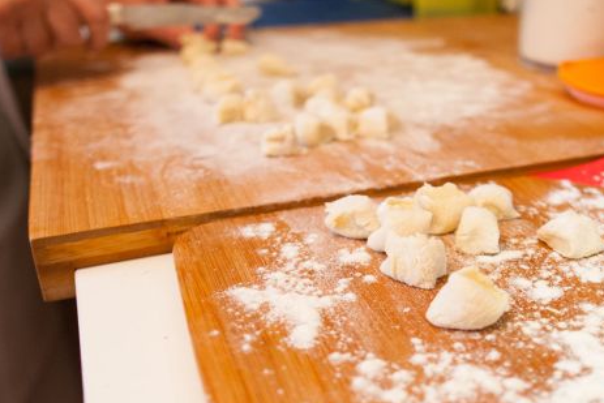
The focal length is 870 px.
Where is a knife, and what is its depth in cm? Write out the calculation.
Position in the image: (178, 16)
Edge pixels: (108, 16), (258, 14)
Apparent span = sqrt((258 - 108)^2 + (16 - 14)^2) = 150 px
Physical span: about 11.1 cm
Distance = focal length * physical span / apparent span = 870 * 11.1 / 150 = 64.4 cm
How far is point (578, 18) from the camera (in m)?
0.63
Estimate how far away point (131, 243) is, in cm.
41.1
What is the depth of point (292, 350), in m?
0.34
